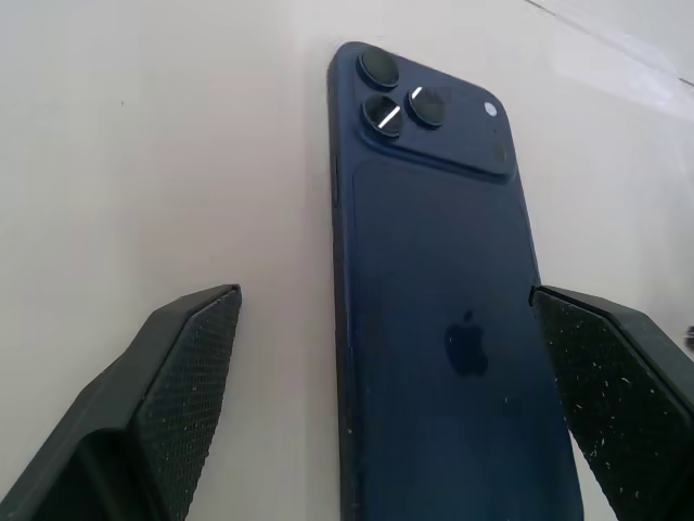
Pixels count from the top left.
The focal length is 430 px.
Query: camera to the spot at pixel (242,140) distance pls
In mm, please.
Result: 118 mm
Query: Which is at a greater distance from the camera, the spot at pixel (154,422) or the spot at pixel (386,85)?
Result: The spot at pixel (386,85)
Query: camera to the spot at pixel (562,328) distance pls
In mm, please.
Result: 87 mm
Query: Say the depth of the spot at pixel (190,329). In mm, please.
Result: 72 mm
Query: Range to the spot at pixel (97,300) in mm?
Result: 90 mm
Query: What is the distance between the camera and the spot at pixel (607,343) in mm?
Result: 71 mm
